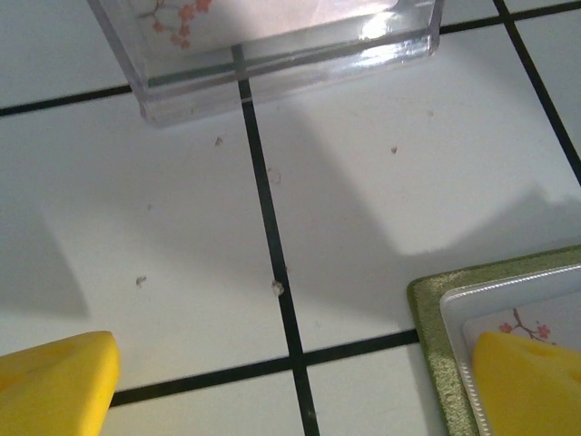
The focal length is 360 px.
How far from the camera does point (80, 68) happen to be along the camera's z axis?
0.426ft

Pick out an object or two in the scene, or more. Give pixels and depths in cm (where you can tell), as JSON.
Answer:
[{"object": "small clear-walled box", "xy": [272, 54]}, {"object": "pale blossom-print sheet", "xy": [522, 322], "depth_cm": 10.0}]

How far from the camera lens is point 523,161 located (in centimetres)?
11.5

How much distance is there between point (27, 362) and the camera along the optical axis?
2.89 inches

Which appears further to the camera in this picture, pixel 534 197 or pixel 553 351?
pixel 534 197

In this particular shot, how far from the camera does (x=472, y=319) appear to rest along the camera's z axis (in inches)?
3.98

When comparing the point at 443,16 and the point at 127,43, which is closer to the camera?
the point at 127,43

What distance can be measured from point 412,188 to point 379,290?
0.03 m

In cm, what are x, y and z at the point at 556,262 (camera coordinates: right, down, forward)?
(7.9, 1.3, 10.5)

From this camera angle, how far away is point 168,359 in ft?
0.33

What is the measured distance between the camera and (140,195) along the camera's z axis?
0.12 m

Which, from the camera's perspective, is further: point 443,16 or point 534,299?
point 443,16

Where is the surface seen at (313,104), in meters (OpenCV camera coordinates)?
(0.009, -0.039, 0.123)

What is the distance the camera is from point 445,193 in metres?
0.11

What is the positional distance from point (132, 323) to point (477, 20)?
158 millimetres

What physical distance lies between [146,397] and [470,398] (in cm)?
8.8

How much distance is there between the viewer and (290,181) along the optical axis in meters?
0.12

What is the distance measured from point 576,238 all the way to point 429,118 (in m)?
0.06
